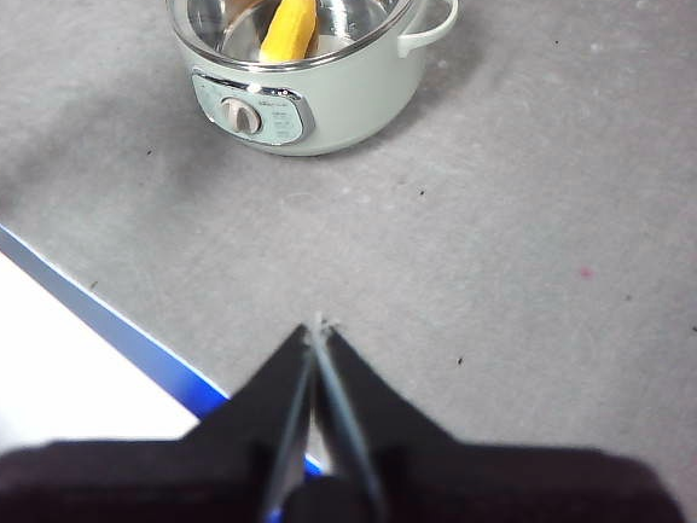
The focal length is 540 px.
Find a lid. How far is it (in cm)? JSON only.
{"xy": [222, 0], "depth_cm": 56.6}
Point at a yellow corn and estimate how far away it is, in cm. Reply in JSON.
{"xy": [290, 33], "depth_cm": 52.6}
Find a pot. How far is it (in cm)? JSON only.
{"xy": [319, 103], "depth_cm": 47.4}
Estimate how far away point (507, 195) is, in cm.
50.9
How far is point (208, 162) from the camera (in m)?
0.575
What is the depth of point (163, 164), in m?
0.581
